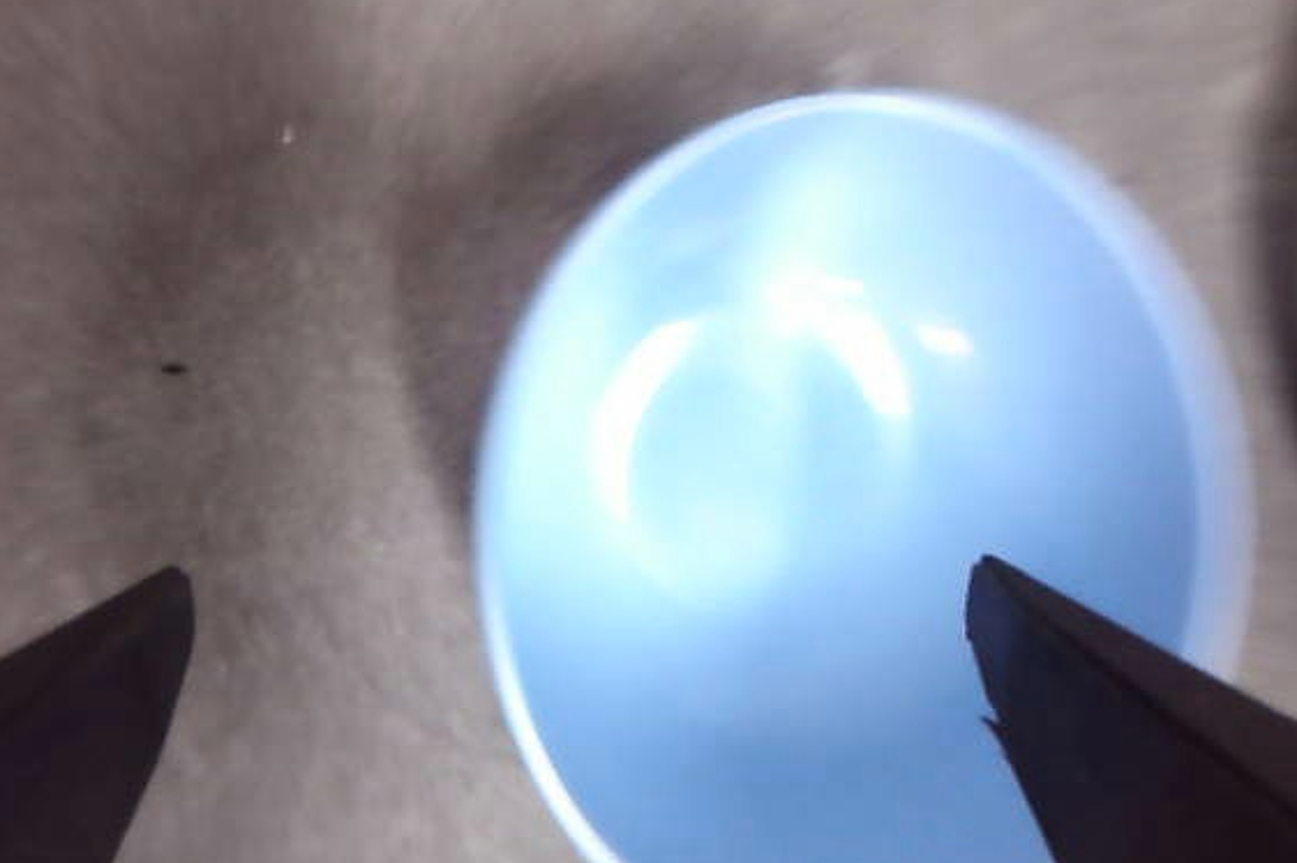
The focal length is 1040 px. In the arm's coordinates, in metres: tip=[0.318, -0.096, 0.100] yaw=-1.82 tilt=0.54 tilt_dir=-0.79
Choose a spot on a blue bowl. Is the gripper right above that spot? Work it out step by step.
Blue bowl: at (861, 344)
Where the gripper would land: (495, 547)
Offset right in the image: about 0.079 m
Offset up in the image: about 0.037 m
Image right, in the arm's axes = (cos(yaw), sin(yaw)) = (cos(-1.82), sin(-1.82)) = (-0.247, -0.969)
Image up, in the arm's axes = (-sin(yaw), cos(yaw)) = (0.969, -0.247)
Move = offset right * image right + offset up * image up = 0.079 * (-0.247, -0.969) + 0.037 * (0.969, -0.247) = (0.016, -0.086) m
Target = tip + move = (0.318, -0.096) + (0.016, -0.086) = (0.334, -0.182) m
Length of the move = sqrt(0.016^2 + (-0.086)^2) = 0.087 m
Lined up (within 0.02 m)? 0.087 >= 0.02, so no
